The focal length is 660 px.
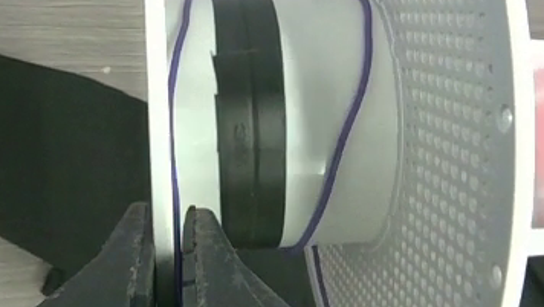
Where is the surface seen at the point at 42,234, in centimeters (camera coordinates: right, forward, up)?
(-15.2, 42.1, -5.4)

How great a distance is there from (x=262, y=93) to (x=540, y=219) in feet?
1.745

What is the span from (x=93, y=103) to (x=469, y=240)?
1.233ft

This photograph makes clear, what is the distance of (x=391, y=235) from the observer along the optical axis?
18.2 cm

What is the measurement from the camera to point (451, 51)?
0.491 feet

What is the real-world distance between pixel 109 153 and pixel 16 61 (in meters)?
0.094

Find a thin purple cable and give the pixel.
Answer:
(355, 112)

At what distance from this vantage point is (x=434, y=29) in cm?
15.7

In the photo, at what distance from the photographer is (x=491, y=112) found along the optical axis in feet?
0.432

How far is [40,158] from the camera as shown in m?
0.440

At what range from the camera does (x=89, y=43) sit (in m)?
0.484

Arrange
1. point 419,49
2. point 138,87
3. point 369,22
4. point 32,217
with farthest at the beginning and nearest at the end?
point 138,87 → point 32,217 → point 369,22 → point 419,49

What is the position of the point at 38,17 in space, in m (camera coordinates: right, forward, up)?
(-0.173, 0.470, 0.101)

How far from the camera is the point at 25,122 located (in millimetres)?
442

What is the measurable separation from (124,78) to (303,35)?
33.0 centimetres

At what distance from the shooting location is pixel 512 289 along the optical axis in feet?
0.415

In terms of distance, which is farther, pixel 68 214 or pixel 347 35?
pixel 68 214

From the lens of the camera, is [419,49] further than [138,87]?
No
